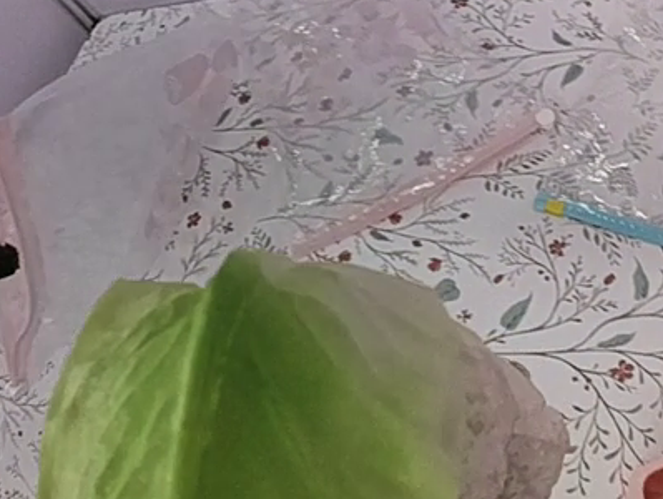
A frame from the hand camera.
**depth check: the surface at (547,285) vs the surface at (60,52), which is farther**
the surface at (60,52)

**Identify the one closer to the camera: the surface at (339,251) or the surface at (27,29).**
the surface at (339,251)

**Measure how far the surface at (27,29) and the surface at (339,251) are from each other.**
0.681 metres

